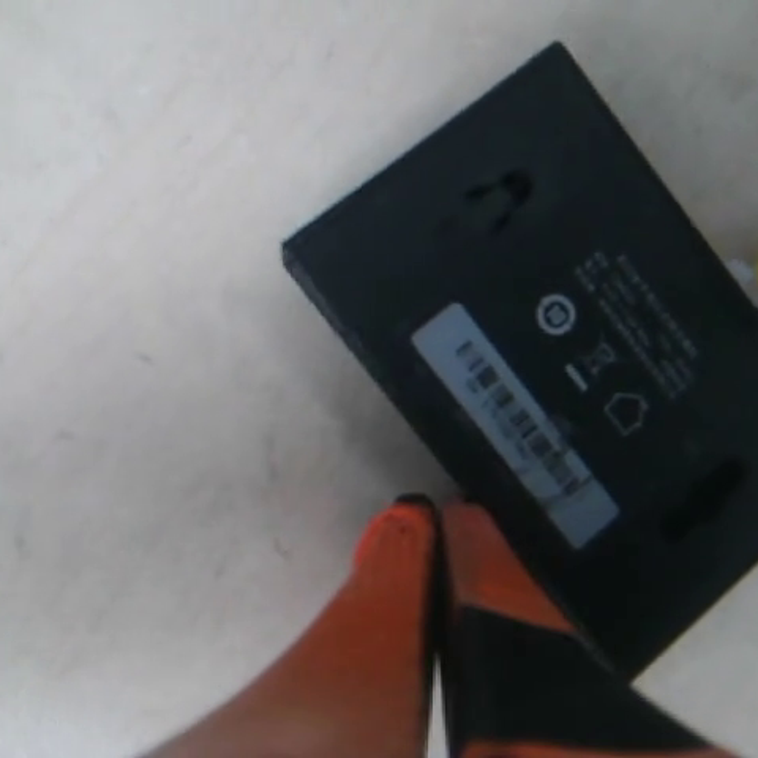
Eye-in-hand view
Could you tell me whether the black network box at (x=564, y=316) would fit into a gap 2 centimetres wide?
no

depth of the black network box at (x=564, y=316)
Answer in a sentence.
The depth is 11.0 centimetres.

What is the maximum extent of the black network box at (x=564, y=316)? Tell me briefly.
Probably 7.6 centimetres.

